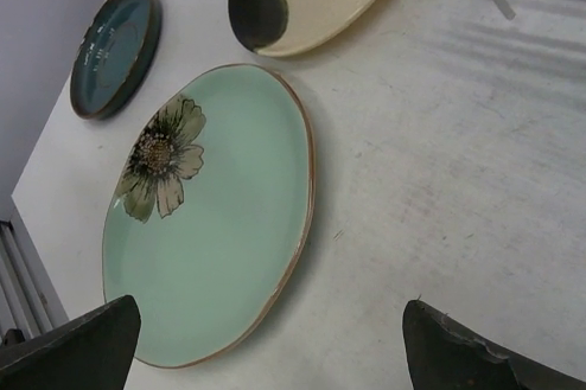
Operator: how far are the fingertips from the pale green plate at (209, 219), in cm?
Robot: About 18 cm
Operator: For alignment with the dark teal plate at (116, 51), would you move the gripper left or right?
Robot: Left
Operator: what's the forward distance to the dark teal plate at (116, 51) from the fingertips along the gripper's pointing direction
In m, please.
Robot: About 0.37 m
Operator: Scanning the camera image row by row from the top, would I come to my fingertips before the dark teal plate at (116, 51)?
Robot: No
